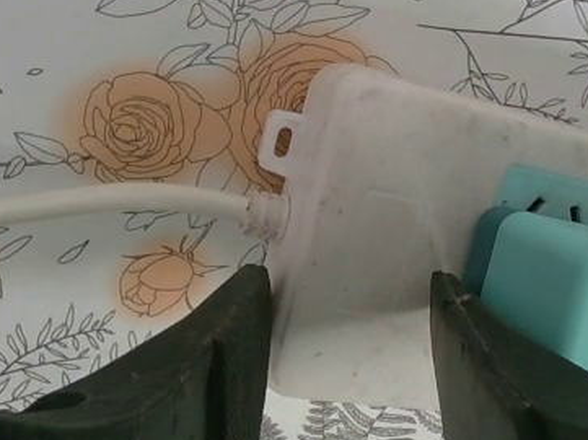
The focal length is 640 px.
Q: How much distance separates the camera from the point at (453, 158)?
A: The depth is 14.0 centimeters.
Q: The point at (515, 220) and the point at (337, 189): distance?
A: Straight line: 3.8 centimeters.
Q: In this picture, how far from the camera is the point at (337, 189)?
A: The camera is 13.7 centimeters from the point at (337, 189).
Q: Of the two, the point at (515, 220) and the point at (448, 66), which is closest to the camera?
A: The point at (515, 220) is nearer the lens.
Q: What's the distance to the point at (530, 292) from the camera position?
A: The point at (530, 292) sits about 11.9 centimeters away.
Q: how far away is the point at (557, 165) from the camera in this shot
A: 14.5 centimeters.
